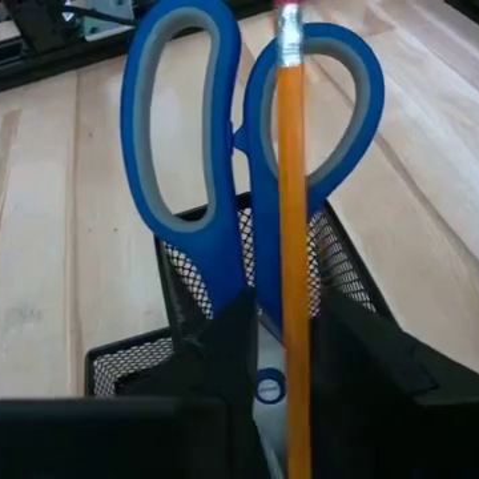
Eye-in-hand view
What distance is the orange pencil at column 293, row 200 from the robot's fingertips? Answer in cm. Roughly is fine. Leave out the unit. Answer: 3
